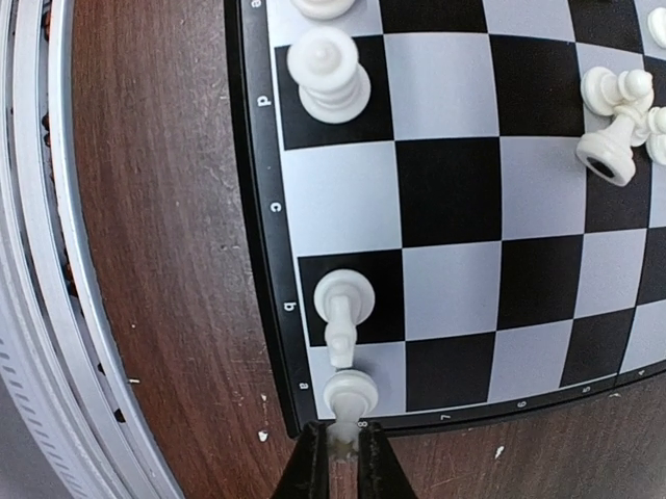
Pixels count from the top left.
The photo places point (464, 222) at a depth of ten centimetres.
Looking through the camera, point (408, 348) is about eleven centimetres away.
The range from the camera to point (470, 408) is twelve centimetres.
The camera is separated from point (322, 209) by ten centimetres.
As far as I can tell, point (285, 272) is eleven centimetres from the camera.
